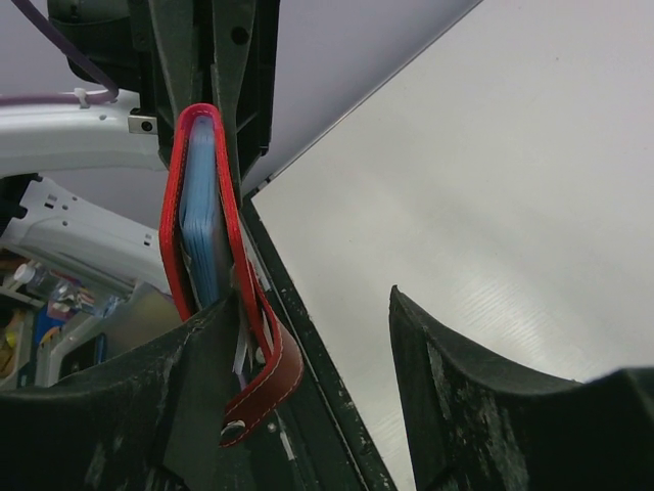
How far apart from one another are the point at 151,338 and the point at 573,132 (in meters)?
0.737

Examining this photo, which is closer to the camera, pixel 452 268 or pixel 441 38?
pixel 452 268

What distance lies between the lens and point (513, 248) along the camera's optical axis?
1.532ft

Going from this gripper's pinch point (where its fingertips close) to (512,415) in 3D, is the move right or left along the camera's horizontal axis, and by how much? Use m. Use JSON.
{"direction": "right", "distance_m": 0.028}

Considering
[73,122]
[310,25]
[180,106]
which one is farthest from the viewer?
[310,25]

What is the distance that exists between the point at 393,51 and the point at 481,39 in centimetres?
16.8

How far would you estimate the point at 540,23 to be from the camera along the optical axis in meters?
0.614

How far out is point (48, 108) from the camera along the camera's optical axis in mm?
317

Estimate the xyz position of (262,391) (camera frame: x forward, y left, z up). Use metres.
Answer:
(0.130, 0.022, -0.046)

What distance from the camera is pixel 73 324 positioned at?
2.914 ft

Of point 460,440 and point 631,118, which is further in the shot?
point 631,118

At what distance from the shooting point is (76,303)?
783mm

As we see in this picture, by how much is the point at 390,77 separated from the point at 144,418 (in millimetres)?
776

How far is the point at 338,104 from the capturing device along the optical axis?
0.790 m

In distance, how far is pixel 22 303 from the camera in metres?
2.011

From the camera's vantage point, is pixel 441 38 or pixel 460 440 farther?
pixel 441 38

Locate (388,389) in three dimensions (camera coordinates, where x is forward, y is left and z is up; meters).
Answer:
(0.463, -0.068, -0.163)

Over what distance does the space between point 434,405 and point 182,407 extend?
0.181 feet

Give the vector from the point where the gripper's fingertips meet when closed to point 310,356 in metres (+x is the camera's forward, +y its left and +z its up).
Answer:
(0.391, 0.020, -0.126)

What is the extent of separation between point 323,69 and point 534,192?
445 millimetres

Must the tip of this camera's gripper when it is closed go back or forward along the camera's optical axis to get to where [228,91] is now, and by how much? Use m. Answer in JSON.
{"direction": "forward", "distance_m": 0.028}

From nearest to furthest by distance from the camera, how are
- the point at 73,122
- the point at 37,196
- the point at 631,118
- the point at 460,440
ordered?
the point at 460,440
the point at 73,122
the point at 37,196
the point at 631,118

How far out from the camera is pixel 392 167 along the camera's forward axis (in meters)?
0.626

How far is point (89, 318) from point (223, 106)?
86.5 centimetres

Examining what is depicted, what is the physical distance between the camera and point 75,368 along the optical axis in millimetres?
769

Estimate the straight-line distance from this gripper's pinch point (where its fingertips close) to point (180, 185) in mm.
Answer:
61

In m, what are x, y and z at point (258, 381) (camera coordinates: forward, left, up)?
(0.129, 0.023, -0.043)
